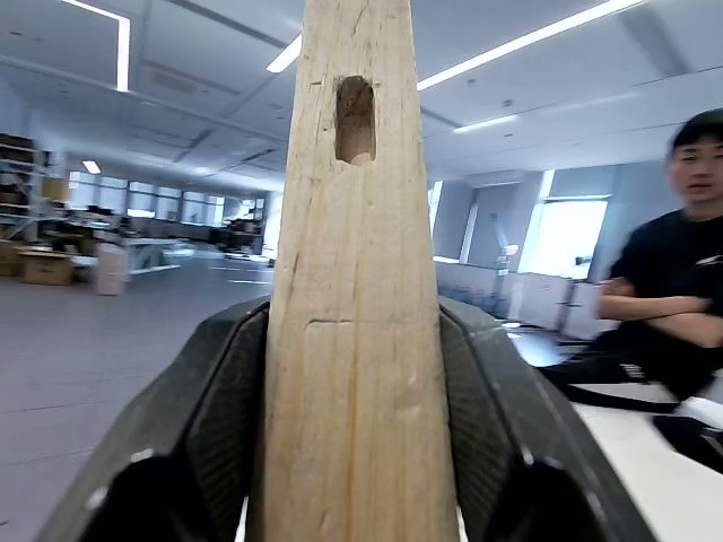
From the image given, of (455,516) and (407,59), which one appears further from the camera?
(407,59)

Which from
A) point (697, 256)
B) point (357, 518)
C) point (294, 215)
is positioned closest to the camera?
point (357, 518)

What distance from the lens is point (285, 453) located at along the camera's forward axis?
2.62 inches

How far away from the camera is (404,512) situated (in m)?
0.063

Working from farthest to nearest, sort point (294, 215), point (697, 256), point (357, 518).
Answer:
point (697, 256), point (294, 215), point (357, 518)

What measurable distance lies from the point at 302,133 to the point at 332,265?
0.133 feet

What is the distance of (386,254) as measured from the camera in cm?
8.2

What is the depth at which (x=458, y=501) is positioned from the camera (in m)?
0.067

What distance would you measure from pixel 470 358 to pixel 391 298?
23 millimetres

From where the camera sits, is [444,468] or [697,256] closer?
[444,468]

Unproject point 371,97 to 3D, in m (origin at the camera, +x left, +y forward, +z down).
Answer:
(-0.003, 0.101, -0.056)

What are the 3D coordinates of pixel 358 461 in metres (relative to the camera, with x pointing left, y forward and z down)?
(0.000, 0.066, 0.033)

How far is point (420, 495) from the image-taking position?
6.4cm

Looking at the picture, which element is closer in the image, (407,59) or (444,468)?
(444,468)

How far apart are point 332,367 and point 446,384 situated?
2.5 cm

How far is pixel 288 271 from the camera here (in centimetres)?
8.1

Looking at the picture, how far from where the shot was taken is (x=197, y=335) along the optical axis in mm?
69

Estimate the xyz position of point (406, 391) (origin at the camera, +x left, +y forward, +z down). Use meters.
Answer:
(-0.009, 0.071, 0.021)

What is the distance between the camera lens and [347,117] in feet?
0.335

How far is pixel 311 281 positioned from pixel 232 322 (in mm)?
19

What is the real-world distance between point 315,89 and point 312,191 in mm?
35

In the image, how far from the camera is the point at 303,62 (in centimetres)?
10.6
